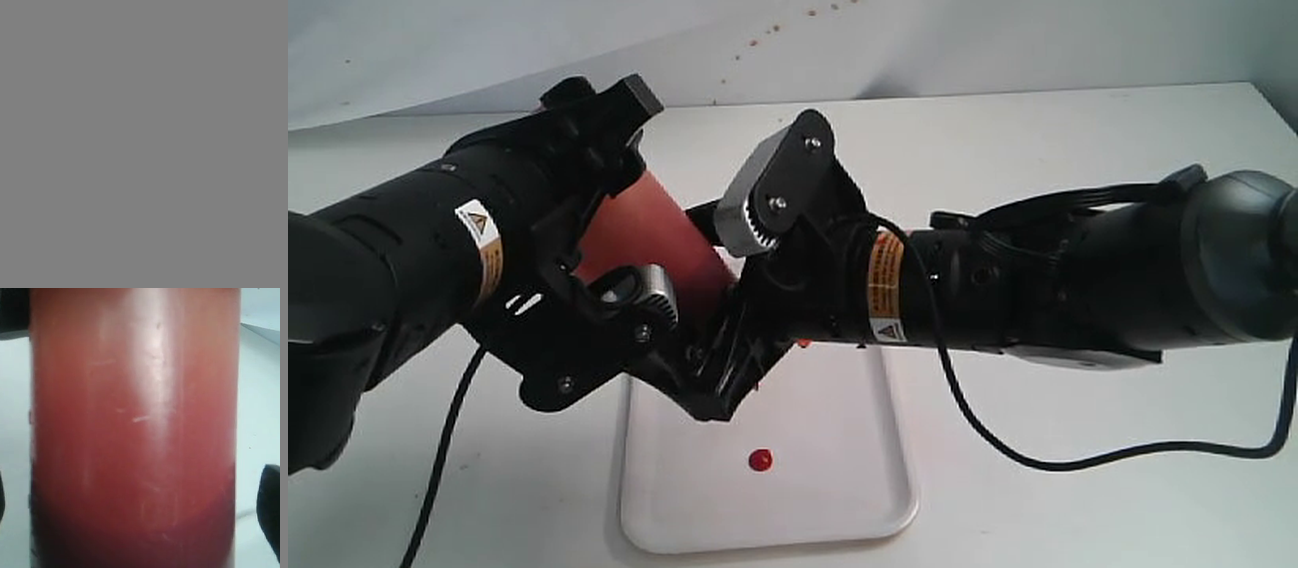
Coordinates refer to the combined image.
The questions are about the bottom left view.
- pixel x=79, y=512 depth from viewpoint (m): 0.082
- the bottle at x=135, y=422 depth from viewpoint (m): 0.080
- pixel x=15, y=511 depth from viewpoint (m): 0.296
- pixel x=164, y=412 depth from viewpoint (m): 0.081
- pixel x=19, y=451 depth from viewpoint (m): 0.357
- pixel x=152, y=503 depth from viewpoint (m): 0.082
